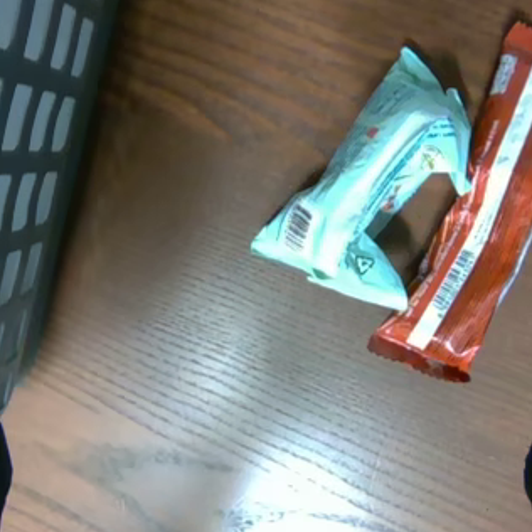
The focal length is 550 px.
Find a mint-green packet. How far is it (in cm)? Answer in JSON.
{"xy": [369, 192], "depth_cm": 24.2}
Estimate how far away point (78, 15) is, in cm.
23.7
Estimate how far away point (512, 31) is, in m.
0.26
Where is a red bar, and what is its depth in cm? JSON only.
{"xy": [495, 201], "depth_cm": 25.2}
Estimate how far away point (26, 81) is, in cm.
20.9
